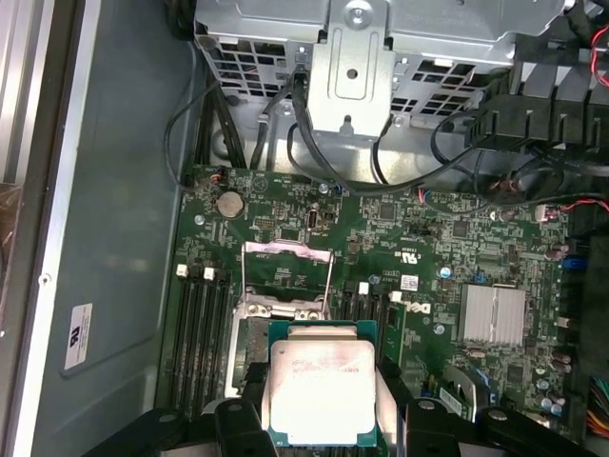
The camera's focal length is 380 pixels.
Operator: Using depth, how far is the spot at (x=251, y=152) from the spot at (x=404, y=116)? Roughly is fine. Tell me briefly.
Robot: Close to 5 in.
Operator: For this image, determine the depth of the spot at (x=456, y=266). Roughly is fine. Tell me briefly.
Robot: It's 12 in away.
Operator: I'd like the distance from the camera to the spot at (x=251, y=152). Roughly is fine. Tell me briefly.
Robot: About 13 in.
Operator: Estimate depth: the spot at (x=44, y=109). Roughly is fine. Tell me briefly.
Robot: 6 in, roughly.
